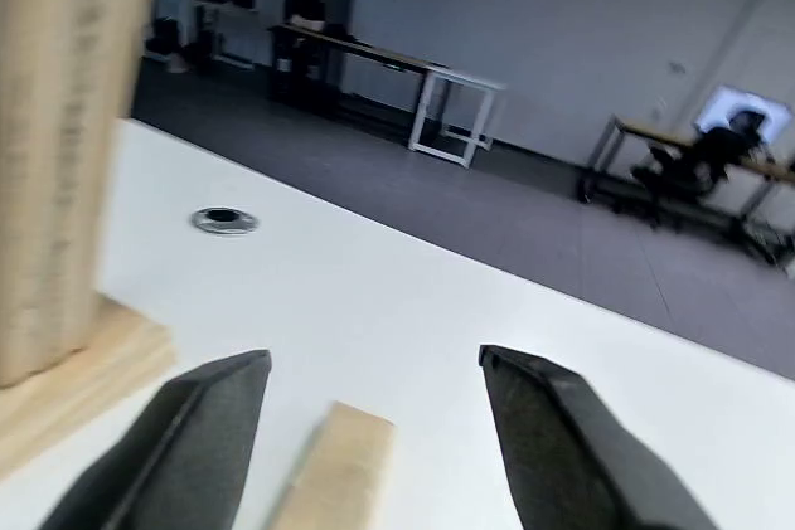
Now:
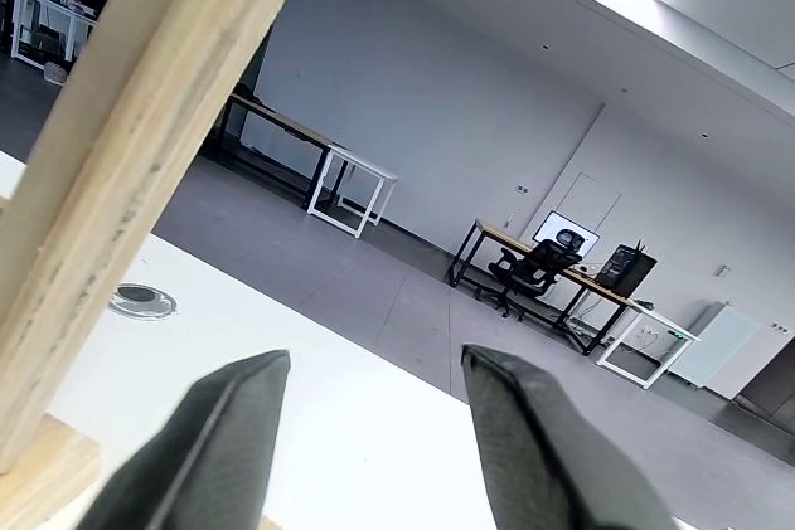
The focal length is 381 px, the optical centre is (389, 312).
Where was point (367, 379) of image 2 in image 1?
[451, 280]
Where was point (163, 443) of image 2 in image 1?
on the gripper
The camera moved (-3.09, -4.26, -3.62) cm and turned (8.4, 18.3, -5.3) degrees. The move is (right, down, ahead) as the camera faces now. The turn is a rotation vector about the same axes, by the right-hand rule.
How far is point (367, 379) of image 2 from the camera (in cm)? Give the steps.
Match in image 1: (451, 280)
Lens distortion: small
Without the rotation = (451, 280) rotated by (-8.4, -18.3, 5.3) degrees = (328, 337)
Disparity in y = 337 - 379 = -42 px
Pixels from centre = 337 - 312 = 25 px
Depth = (focal length × move down - pixels from centre × move ahead) / disparity = (381 × (-4.26) - 25 × (-3.62)) / (-42) = (-1623.06 - (-90.5)) / (-42) = -1532.56 / (-42) = 36.5 cm
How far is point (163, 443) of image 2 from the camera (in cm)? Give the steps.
Match in image 1: it moves with the camera, so can't triangulate
Estimated depth ≈ 6.0 cm
